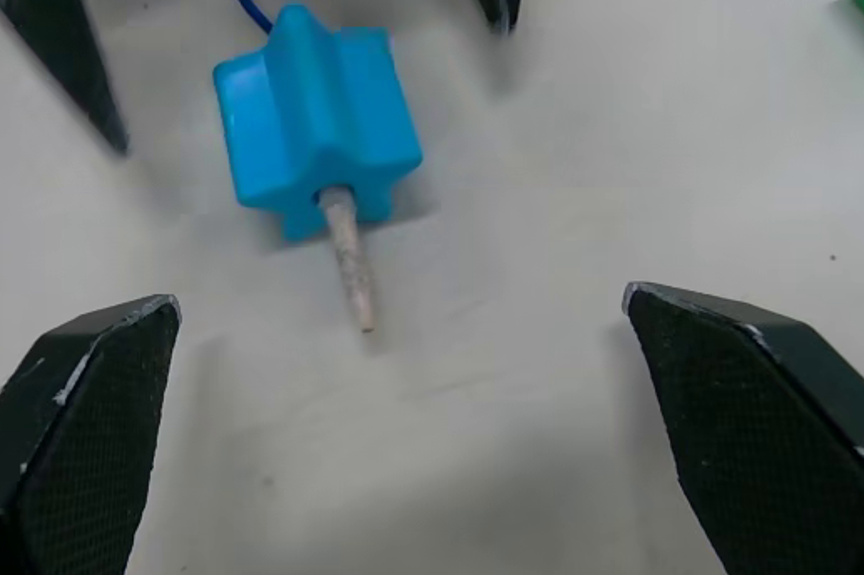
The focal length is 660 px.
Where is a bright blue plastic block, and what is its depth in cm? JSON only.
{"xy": [316, 117], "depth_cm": 11.3}
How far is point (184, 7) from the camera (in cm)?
15.7
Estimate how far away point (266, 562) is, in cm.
10.6
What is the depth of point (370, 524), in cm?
10.7
